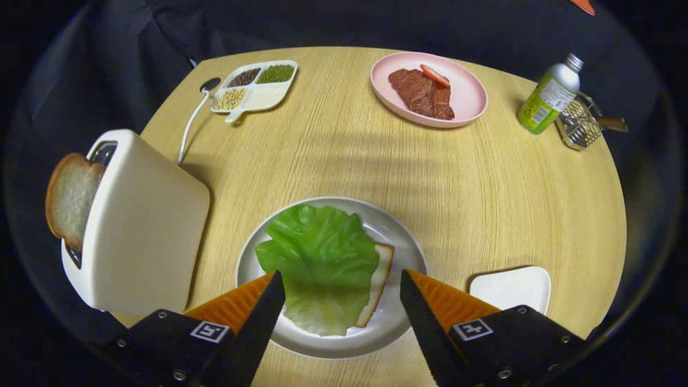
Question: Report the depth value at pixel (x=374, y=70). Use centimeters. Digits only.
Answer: 35.8

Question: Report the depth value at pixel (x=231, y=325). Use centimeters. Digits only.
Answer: 7.9

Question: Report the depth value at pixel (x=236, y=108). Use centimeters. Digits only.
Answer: 34.8

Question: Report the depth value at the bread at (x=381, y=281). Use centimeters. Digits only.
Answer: 22.1

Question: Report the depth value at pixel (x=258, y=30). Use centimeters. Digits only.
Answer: 52.3

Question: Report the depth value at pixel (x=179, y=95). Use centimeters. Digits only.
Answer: 43.8

